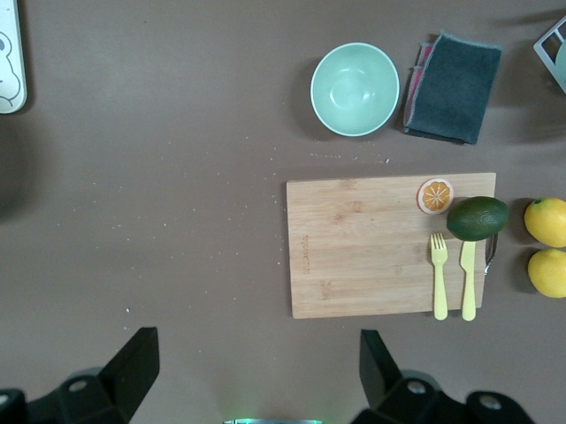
how far the green bowl at (355, 84) from gripper fingers -> 42.9 cm
